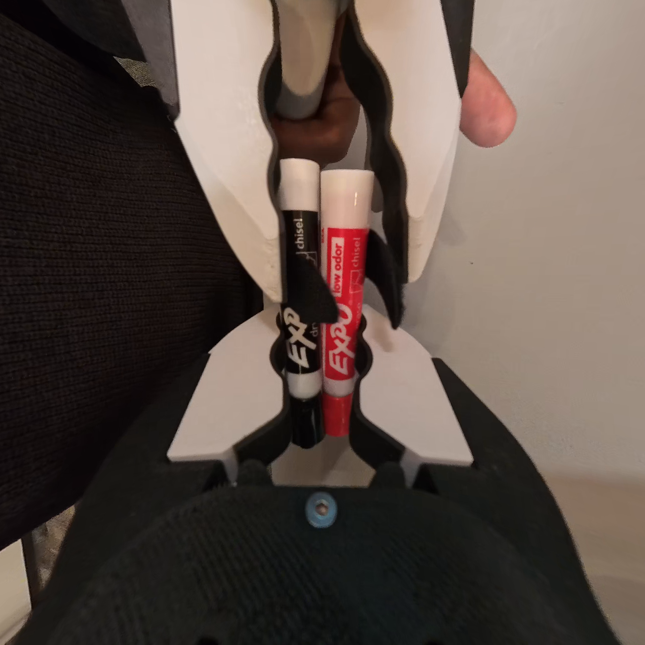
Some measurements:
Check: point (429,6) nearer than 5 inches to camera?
Yes

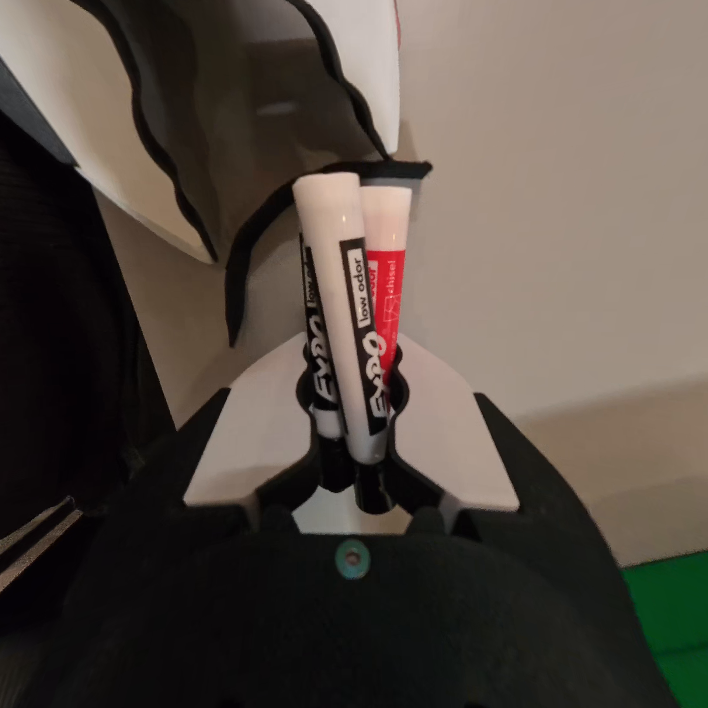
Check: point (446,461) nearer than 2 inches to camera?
No

